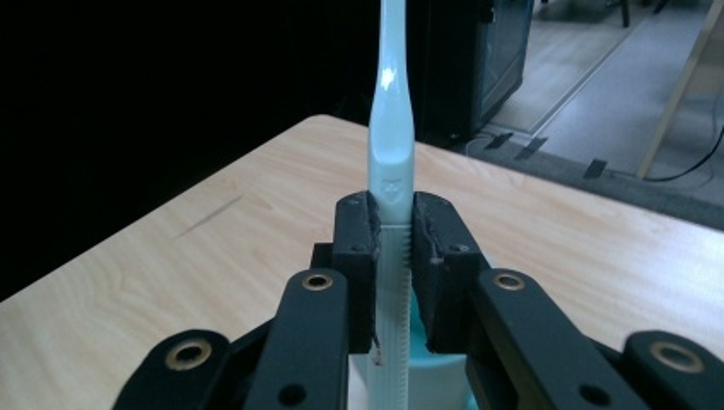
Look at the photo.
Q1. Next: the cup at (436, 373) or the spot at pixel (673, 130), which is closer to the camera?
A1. the cup at (436, 373)

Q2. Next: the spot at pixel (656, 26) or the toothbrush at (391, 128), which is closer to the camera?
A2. the toothbrush at (391, 128)

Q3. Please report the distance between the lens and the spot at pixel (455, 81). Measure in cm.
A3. 145.6 cm

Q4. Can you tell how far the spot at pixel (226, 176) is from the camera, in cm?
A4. 48.2 cm

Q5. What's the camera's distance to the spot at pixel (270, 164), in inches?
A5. 19.3 in

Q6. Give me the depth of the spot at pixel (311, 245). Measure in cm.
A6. 36.5 cm

